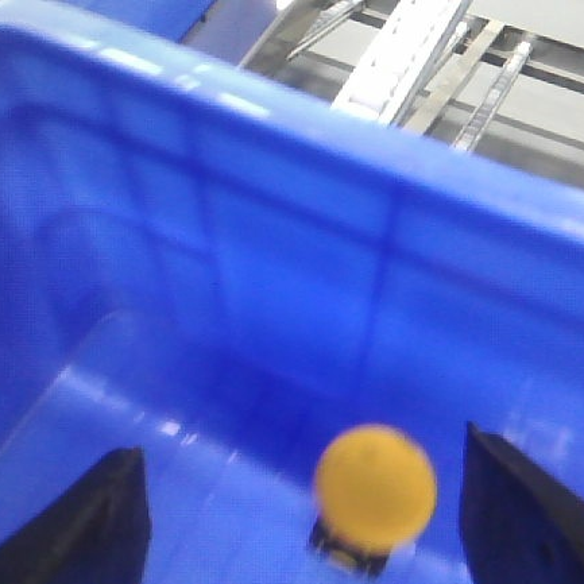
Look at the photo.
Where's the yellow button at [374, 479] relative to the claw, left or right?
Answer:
right
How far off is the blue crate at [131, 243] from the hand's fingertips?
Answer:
about 17.4 cm
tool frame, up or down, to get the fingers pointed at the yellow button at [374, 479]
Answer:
down
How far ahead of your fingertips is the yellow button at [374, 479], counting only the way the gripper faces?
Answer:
about 8.1 cm
